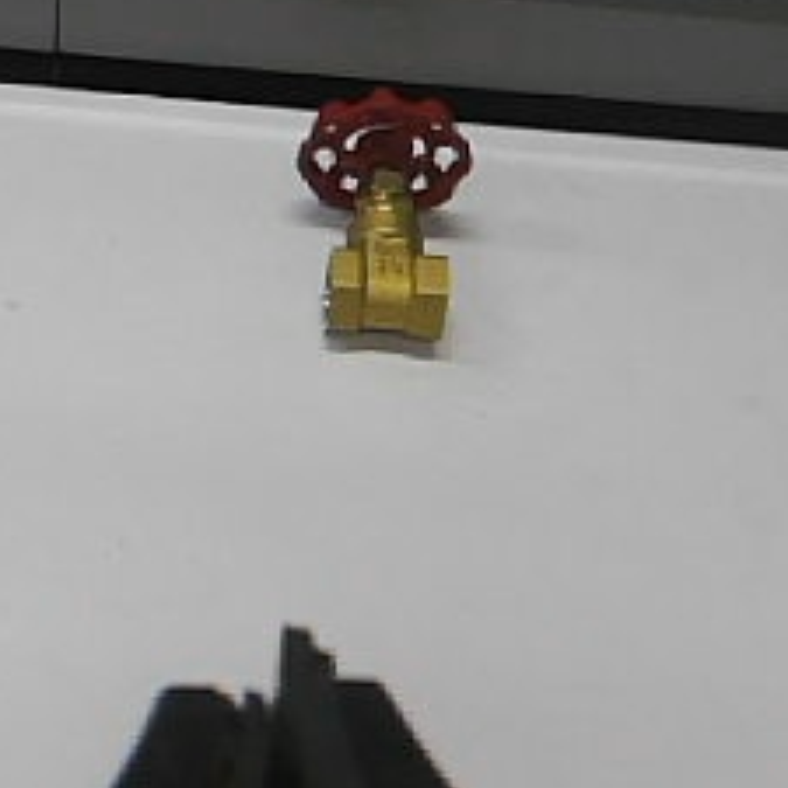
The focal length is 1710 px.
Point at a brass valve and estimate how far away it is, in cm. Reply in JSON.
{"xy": [383, 155], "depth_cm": 51.4}
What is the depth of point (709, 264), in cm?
53.6
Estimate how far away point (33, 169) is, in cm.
54.2
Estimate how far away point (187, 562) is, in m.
0.427
